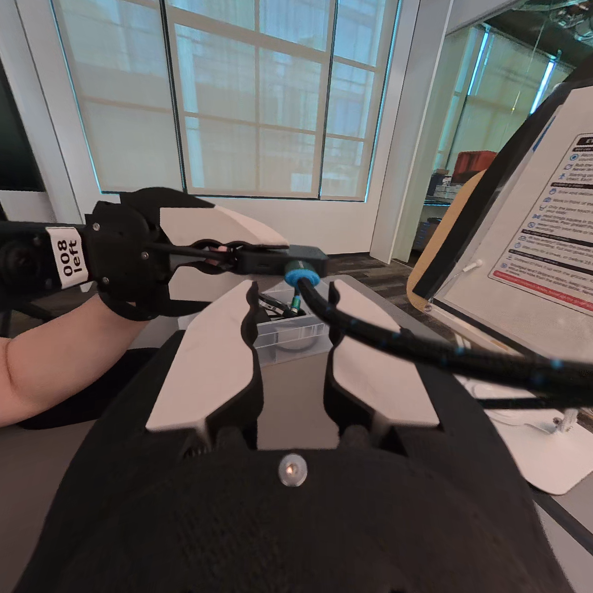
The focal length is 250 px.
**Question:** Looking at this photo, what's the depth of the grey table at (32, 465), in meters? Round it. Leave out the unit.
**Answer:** 0.28

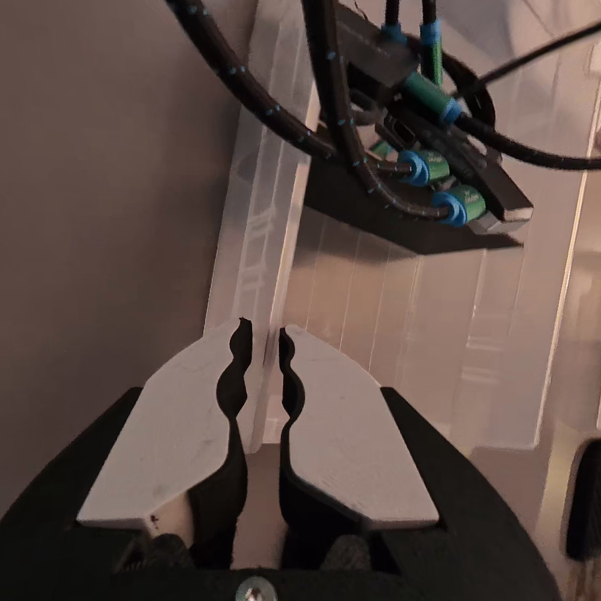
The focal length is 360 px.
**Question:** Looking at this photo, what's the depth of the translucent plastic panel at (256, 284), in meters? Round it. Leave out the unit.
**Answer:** 0.15

